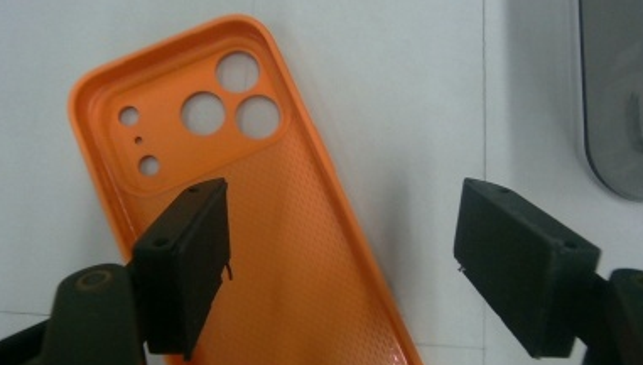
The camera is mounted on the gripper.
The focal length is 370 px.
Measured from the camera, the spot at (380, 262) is 13 cm away.
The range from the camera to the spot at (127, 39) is 14 cm.
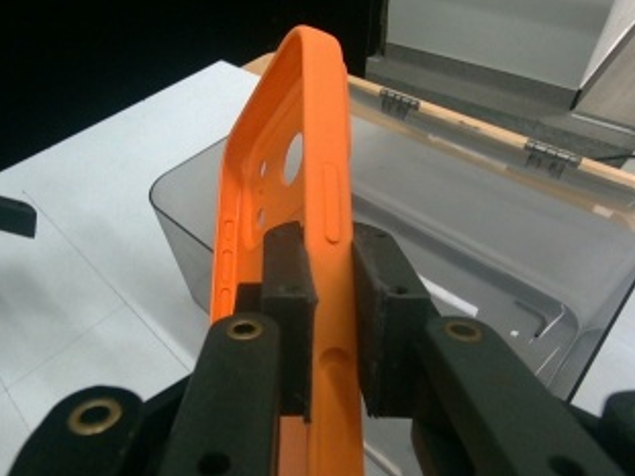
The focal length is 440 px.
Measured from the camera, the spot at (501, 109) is 172 cm away.
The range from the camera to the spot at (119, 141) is 47 cm.
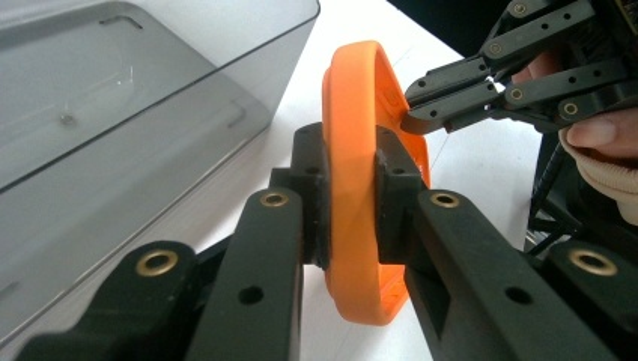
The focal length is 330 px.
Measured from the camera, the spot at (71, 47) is 22 cm away.
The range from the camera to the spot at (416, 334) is 21 cm.
